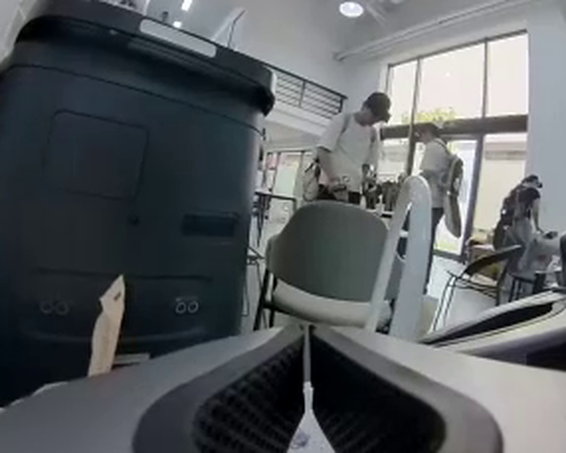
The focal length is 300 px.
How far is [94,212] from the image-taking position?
1.446 ft

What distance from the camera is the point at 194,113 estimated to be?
0.51 m

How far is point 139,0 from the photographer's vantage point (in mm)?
366

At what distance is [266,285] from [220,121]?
2.176ft

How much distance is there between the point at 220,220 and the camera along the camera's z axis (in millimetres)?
583

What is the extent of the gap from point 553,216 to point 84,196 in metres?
4.89

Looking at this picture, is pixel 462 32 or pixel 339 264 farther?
pixel 462 32

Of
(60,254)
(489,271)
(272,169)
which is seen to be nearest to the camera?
(60,254)

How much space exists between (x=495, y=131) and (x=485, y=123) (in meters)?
0.23

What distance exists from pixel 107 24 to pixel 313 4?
272.87 inches

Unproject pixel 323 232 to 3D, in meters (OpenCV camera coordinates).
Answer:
(0.109, 0.017, 0.803)

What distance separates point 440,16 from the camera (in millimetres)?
4116

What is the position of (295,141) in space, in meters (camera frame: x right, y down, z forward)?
(0.276, -1.886, 6.441)

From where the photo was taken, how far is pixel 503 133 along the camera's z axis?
158.36 inches

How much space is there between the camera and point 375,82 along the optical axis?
6013mm

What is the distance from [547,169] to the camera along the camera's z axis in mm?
3285

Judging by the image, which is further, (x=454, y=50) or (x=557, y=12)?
(x=454, y=50)

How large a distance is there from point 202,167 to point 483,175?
527.2 centimetres

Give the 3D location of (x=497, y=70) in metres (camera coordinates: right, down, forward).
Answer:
(3.695, -2.595, 3.948)

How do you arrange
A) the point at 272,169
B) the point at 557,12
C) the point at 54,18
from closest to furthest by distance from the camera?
1. the point at 54,18
2. the point at 557,12
3. the point at 272,169

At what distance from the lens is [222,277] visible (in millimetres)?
617

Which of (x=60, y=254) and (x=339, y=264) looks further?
(x=339, y=264)

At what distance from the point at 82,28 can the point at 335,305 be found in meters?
0.92
